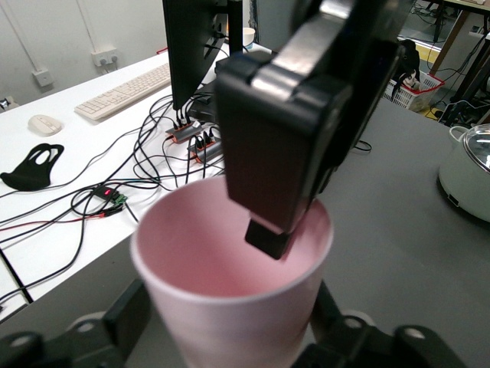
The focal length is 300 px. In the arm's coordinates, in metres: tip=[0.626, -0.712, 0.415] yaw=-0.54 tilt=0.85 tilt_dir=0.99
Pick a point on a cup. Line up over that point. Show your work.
Cup: pixel (221, 307)
Going straight down, the gripper lands: below the image
Gap right in the image: about 0.000 m
Gap up in the image: about -0.031 m (measured parallel to the ground, though from here the point appears above the landing spot)
Image right, in the arm's axes = (cos(yaw), sin(yaw)) = (cos(-0.54), sin(-0.54)) = (0.858, -0.514)
Image up, in the arm's axes = (-sin(yaw), cos(yaw)) = (0.514, 0.858)
Move = gap right * image right + gap up * image up = 0.000 * (0.858, -0.514) + (-0.031) * (0.514, 0.858) = (-0.016, -0.027) m
Goal = tip + move = (0.626, -0.712) + (-0.016, -0.027) = (0.610, -0.739) m
Length of the move = sqrt((-0.016)^2 + (-0.027)^2) = 0.031 m
Already lined up (within 0.02 m)? 0.031 >= 0.02, so no
